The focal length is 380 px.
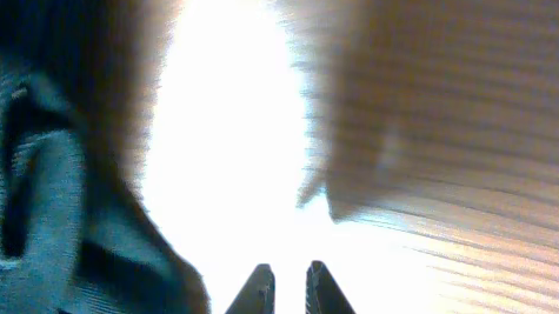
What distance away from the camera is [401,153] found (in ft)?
0.30

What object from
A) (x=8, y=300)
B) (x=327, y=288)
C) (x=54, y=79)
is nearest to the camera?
(x=327, y=288)

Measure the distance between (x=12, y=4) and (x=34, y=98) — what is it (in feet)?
0.07

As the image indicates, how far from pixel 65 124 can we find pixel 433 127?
0.313ft

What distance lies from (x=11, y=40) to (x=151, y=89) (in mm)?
34

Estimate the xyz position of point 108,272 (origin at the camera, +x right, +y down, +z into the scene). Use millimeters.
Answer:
(-53, 36, 121)

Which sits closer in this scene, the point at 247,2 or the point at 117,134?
the point at 247,2

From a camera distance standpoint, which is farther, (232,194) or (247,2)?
(232,194)

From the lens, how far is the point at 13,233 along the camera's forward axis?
0.11 m

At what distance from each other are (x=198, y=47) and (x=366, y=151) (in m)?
0.05

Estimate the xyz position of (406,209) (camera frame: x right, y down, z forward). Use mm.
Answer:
(33, 14, 99)

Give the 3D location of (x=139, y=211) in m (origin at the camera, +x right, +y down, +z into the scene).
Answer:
(-0.043, 0.017, 0.118)

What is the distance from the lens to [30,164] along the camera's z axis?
4.21 inches

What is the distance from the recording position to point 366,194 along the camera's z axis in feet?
0.33

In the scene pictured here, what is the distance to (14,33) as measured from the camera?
3.68 inches

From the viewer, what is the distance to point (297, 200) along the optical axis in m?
0.10

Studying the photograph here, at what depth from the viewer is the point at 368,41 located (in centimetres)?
8.4

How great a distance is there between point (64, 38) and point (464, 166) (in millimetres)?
104

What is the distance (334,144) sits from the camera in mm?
95

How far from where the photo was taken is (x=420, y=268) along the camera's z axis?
0.11 meters

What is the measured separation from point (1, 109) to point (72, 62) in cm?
2.1

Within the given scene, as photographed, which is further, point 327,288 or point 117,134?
point 117,134

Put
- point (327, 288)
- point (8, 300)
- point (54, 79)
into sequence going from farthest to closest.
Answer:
point (8, 300), point (54, 79), point (327, 288)
